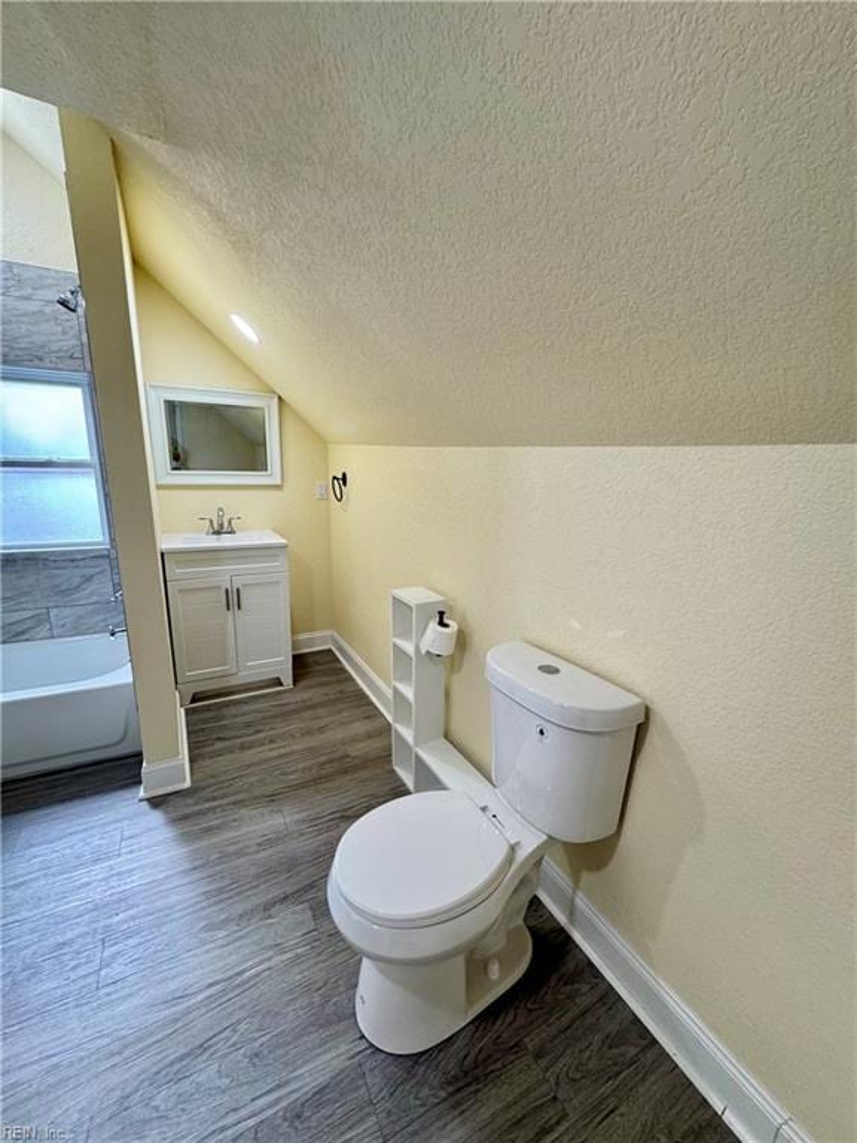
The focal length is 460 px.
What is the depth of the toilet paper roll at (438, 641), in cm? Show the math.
Edges: (420, 639), (457, 639)
Real size ~ 13.2 cm
Size in pixels = 457 - 420 = 37 px
Distance = focal length * real size / size in pixels = 460 * 13.2 / 37 = 164.1 cm
